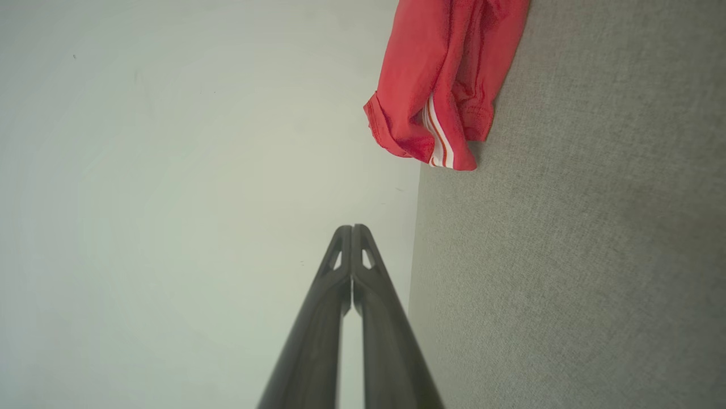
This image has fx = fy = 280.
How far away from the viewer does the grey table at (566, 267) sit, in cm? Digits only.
15.6

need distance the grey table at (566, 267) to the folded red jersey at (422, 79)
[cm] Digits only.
17.1

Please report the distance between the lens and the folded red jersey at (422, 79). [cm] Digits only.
22.4

